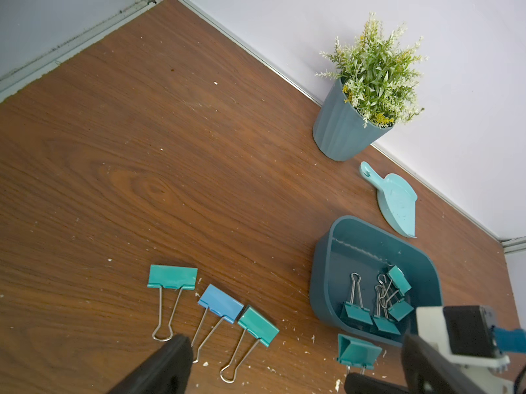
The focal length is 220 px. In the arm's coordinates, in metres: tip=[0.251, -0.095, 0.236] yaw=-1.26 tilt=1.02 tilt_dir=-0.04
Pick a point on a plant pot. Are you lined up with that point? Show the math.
Plant pot: at (342, 137)
Going straight down, the gripper lands at: (204, 328)
Gap right in the picture ~ 0.191 m
Gap up in the picture ~ 0.308 m
Picture right, in the arm's axes = (cos(yaw), sin(yaw)) = (cos(-1.26), sin(-1.26)) = (0.306, -0.952)
Picture up, in the arm's axes = (-sin(yaw), cos(yaw)) = (0.952, 0.306)
Move = gap right * picture right + gap up * picture up = 0.191 * (0.306, -0.952) + 0.308 * (0.952, 0.306) = (0.352, -0.088) m
Target = tip + move = (0.251, -0.095) + (0.352, -0.088) = (0.603, -0.183) m
Length of the move = sqrt(0.352**2 + (-0.088)**2) = 0.363 m
Lined up (within 0.02 m)? 0.363 >= 0.02, so no
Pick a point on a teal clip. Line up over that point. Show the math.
Teal clip: at (167, 276)
Going straight down, the gripper lands at: (204, 328)
Gap right in the picture ~ -0.053 m
Gap up in the picture ~ 0.052 m
Picture right, in the arm's axes = (cos(yaw), sin(yaw)) = (cos(-1.26), sin(-1.26)) = (0.306, -0.952)
Picture up, in the arm's axes = (-sin(yaw), cos(yaw)) = (0.952, 0.306)
Move = gap right * picture right + gap up * picture up = -0.053 * (0.306, -0.952) + 0.052 * (0.952, 0.306) = (0.033, 0.066) m
Target = tip + move = (0.251, -0.095) + (0.033, 0.066) = (0.284, -0.029) m
Length of the move = sqrt(0.033**2 + 0.066**2) = 0.074 m
Already lined up (within 0.02 m)? 0.074 >= 0.02, so no
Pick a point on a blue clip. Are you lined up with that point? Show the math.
Blue clip: at (215, 300)
Going straight down, the gripper lands at: (204, 328)
Gap right in the picture ~ 0.006 m
Gap up in the picture ~ 0.029 m
Picture right, in the arm's axes = (cos(yaw), sin(yaw)) = (cos(-1.26), sin(-1.26)) = (0.306, -0.952)
Picture up, in the arm's axes = (-sin(yaw), cos(yaw)) = (0.952, 0.306)
Move = gap right * picture right + gap up * picture up = 0.006 * (0.306, -0.952) + 0.029 * (0.952, 0.306) = (0.029, 0.003) m
Target = tip + move = (0.251, -0.095) + (0.029, 0.003) = (0.280, -0.092) m
Length of the move = sqrt(0.029**2 + 0.003**2) = 0.029 m
Lined up (within 0.02 m)? 0.029 >= 0.02, so no
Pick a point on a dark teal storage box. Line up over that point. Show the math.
Dark teal storage box: at (357, 248)
Going straight down, the gripper lands at: (204, 328)
Gap right in the picture ~ 0.258 m
Gap up in the picture ~ 0.126 m
Picture right, in the arm's axes = (cos(yaw), sin(yaw)) = (cos(-1.26), sin(-1.26)) = (0.306, -0.952)
Picture up, in the arm's axes = (-sin(yaw), cos(yaw)) = (0.952, 0.306)
Move = gap right * picture right + gap up * picture up = 0.258 * (0.306, -0.952) + 0.126 * (0.952, 0.306) = (0.199, -0.207) m
Target = tip + move = (0.251, -0.095) + (0.199, -0.207) = (0.450, -0.302) m
Length of the move = sqrt(0.199**2 + (-0.207)**2) = 0.287 m
Already lined up (within 0.02 m)? 0.287 >= 0.02, so no
